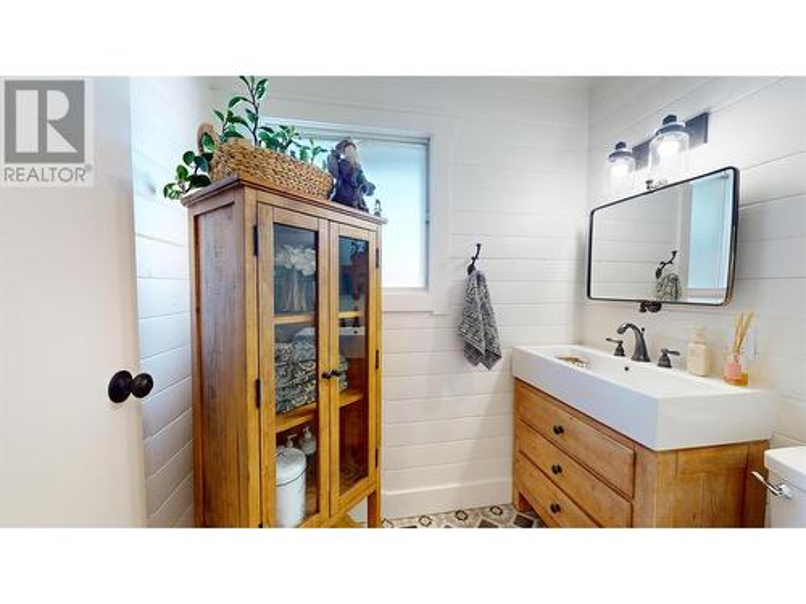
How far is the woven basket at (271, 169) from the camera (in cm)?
80.2
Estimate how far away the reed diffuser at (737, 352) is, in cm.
102.7
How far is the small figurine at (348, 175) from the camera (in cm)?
105.9
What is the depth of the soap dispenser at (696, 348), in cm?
114.3
